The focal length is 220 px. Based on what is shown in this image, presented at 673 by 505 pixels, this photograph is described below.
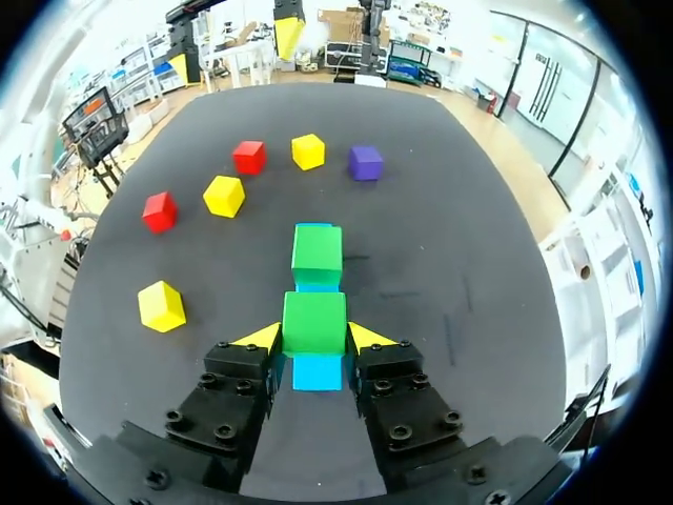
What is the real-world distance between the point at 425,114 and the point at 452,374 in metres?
0.477

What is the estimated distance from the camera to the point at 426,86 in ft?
9.052

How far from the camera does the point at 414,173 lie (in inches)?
10.48

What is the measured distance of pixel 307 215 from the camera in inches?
8.77

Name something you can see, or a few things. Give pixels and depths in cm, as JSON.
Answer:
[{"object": "blue cube", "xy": [315, 372], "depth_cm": 12.0}]

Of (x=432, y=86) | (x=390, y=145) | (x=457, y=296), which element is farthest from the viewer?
(x=432, y=86)

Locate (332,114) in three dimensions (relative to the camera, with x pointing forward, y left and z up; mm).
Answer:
(349, -19, 235)

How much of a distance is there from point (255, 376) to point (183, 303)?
0.148 m

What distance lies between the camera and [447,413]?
42 mm

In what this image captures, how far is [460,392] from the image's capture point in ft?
0.426

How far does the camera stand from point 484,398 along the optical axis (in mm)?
123

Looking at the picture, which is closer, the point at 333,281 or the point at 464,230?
the point at 333,281

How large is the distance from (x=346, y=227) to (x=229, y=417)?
0.190 metres

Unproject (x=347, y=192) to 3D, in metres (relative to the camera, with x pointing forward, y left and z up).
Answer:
(0.241, -0.028, 0.059)

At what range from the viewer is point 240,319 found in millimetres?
165

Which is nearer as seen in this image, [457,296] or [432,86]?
[457,296]

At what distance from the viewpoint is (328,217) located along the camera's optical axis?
0.727 ft

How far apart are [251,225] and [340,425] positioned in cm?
19.6
